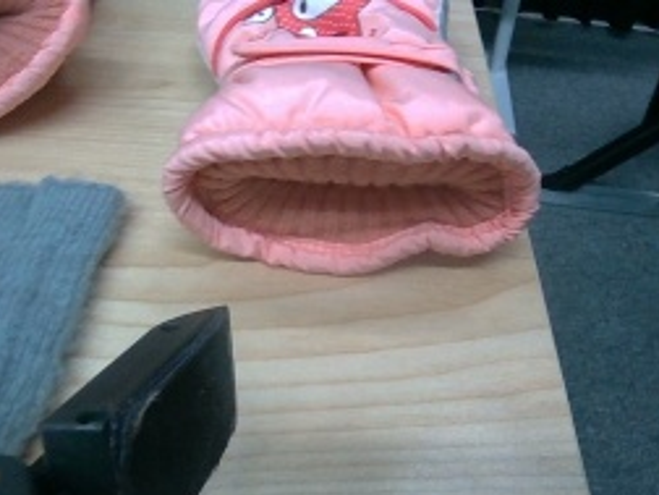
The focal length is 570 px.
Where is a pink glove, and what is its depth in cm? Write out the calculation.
Pixel: (349, 163)
Endpoints: (181, 137), (511, 137)
Span in pixels = 511 - 181 = 330 px
Real span: about 8.6 cm
Distance = focal length * real span / span in pixels = 570 * 8.6 / 330 = 14.9 cm
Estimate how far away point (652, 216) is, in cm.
125.6
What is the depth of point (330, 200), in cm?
16.3
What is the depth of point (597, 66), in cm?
178.5
